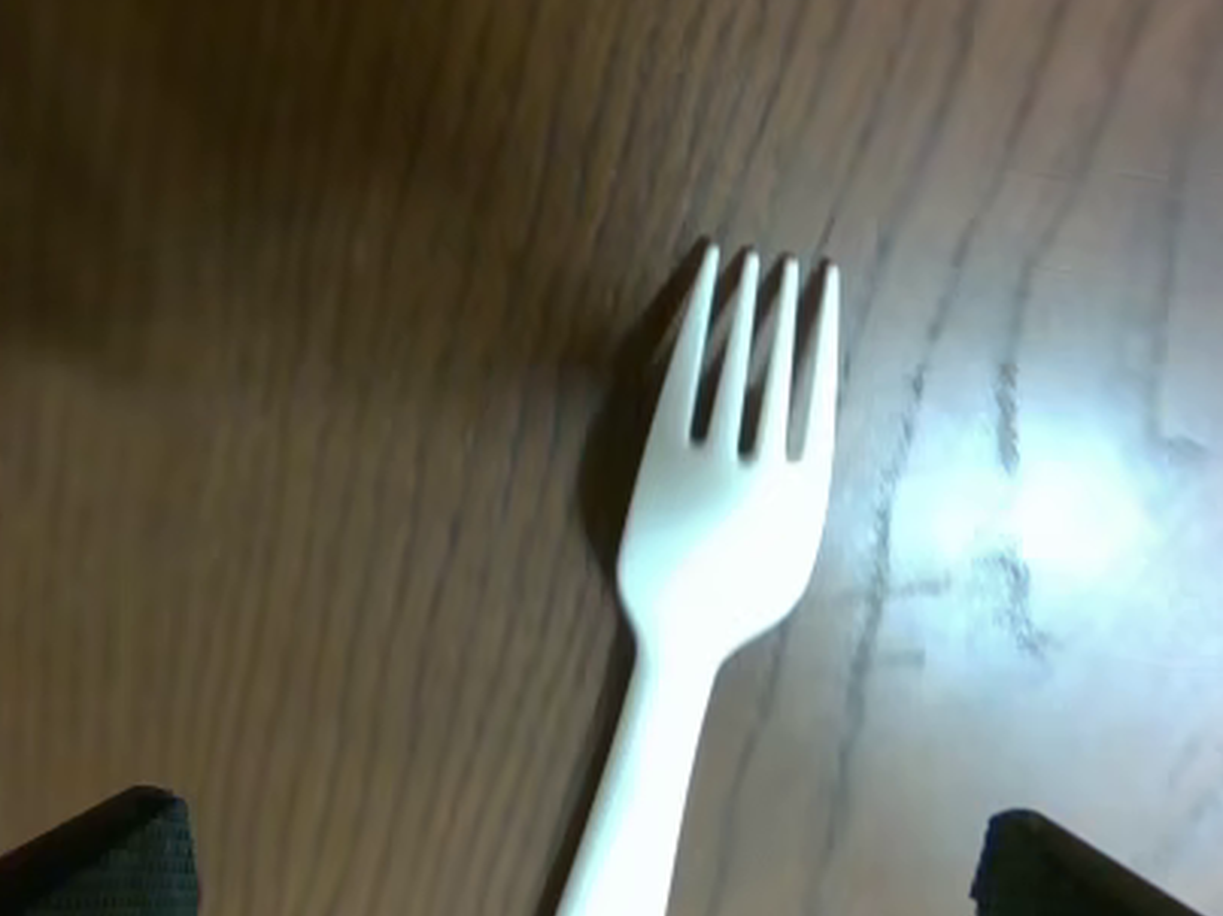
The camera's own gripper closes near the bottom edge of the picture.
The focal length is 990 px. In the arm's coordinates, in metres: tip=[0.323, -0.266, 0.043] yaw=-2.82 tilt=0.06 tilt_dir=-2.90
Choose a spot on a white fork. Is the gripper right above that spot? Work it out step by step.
White fork: at (714, 568)
Where the gripper would land: (554, 604)
Gap right in the image: about 0.021 m
Gap up in the image: about 0.011 m
Image right, in the arm's axes = (cos(yaw), sin(yaw)) = (cos(-2.82), sin(-2.82)) = (-0.949, -0.316)
Image up, in the arm's axes = (-sin(yaw), cos(yaw)) = (0.316, -0.949)
Move = gap right * image right + gap up * image up = 0.021 * (-0.949, -0.316) + 0.011 * (0.316, -0.949) = (-0.016, -0.017) m
Goal = tip + move = (0.323, -0.266) + (-0.016, -0.017) = (0.307, -0.283) m
Distance to move = sqrt((-0.016)^2 + (-0.017)^2) = 0.023 m
Lined up (within 0.02 m)? 0.023 >= 0.02, so no
